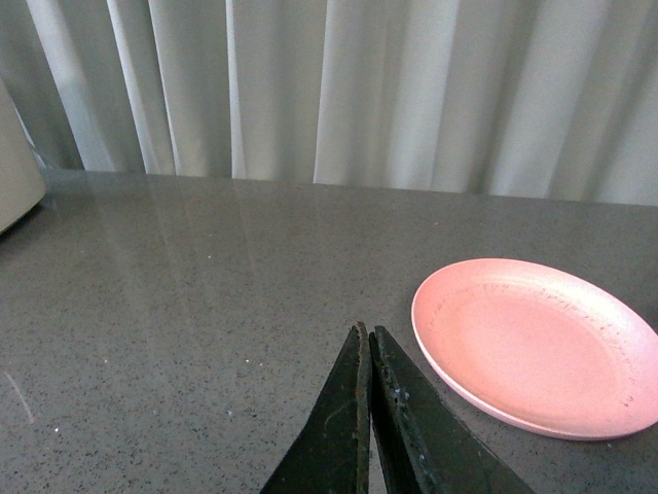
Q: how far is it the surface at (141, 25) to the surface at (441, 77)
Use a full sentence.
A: In the real scene, the surface at (141, 25) and the surface at (441, 77) are separated by 0.462 meters, point to point.
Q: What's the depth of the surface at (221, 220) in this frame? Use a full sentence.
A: Seen from the camera, the surface at (221, 220) lies at a depth of 0.634 meters.
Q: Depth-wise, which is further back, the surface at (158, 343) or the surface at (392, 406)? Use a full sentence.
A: Of the surface at (158, 343) and the surface at (392, 406), the one with the larger depth is the surface at (158, 343).
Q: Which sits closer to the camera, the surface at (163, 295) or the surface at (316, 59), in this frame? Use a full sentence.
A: Of the two, the surface at (163, 295) and the surface at (316, 59), the one nearest the camera is the surface at (163, 295).
